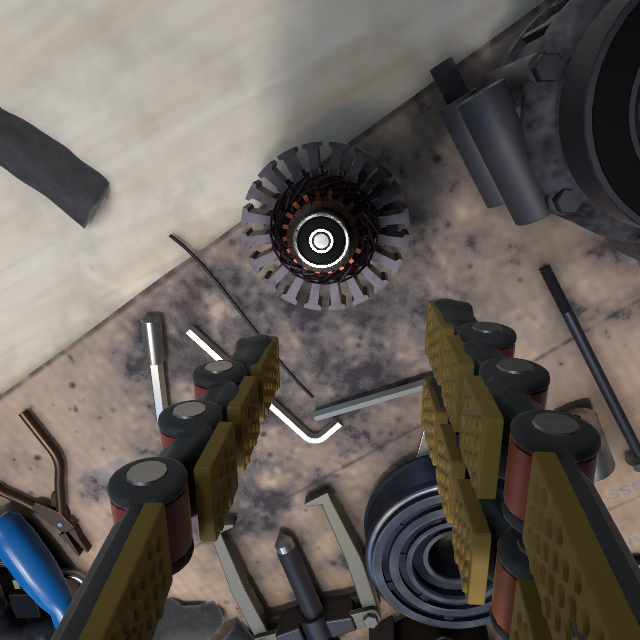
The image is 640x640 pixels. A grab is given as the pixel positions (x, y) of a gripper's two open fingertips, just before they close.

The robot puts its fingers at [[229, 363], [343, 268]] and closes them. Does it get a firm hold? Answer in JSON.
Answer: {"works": false, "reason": "finger_hits_object"}

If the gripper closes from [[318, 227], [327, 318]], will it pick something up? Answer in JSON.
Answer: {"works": false, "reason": "blocked"}

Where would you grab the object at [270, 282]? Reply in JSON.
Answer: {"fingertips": [[291, 309], [422, 211]]}

